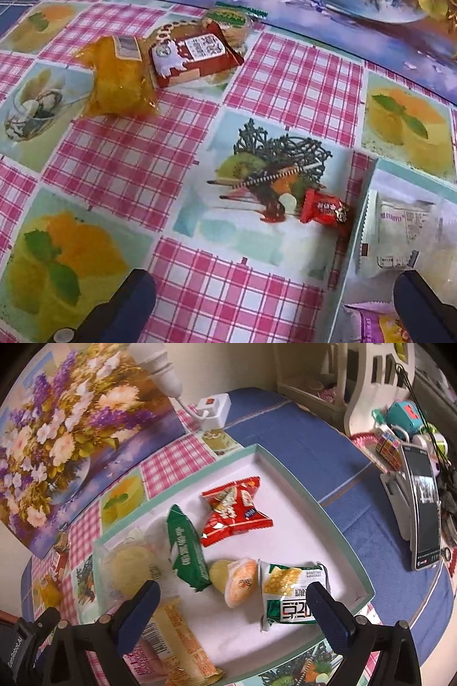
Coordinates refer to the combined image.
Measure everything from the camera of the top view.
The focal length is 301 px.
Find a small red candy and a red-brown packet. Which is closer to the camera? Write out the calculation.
Small red candy: at (323, 208), depth ≈ 21.8 cm
Red-brown packet: at (193, 53), depth ≈ 24.9 cm
Compare the depths: 21.8 < 24.9
Closer to the camera: small red candy
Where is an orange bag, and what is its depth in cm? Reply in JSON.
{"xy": [117, 78], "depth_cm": 20.8}
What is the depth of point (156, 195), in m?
0.214
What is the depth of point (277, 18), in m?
0.315
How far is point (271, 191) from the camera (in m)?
0.233
